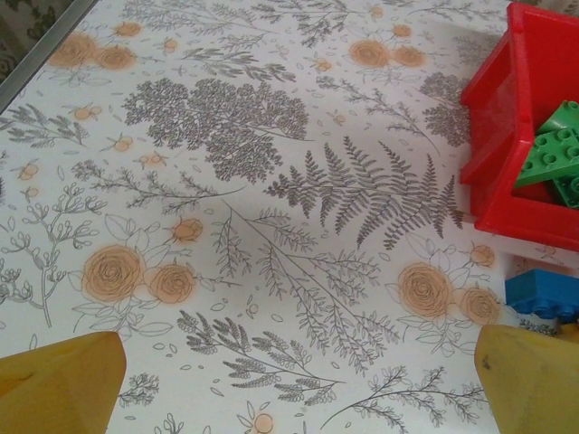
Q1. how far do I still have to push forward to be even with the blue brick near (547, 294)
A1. About 11.2 centimetres

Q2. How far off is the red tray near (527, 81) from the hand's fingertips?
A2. About 25.1 centimetres

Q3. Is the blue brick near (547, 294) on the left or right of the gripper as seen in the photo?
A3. Right

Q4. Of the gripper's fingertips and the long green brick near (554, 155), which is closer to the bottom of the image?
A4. The gripper's fingertips

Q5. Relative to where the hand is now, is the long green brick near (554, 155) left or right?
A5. Right

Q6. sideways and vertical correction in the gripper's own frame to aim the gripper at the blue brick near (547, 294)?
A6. 16.2 centimetres to the right, 7.1 centimetres down

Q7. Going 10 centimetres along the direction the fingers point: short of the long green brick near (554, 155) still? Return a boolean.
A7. True

